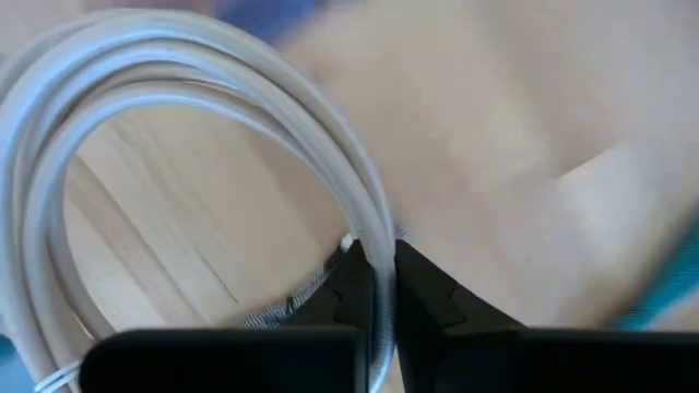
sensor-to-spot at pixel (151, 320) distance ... 24 centimeters
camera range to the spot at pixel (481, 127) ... 21 centimeters
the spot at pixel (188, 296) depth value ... 23 centimeters
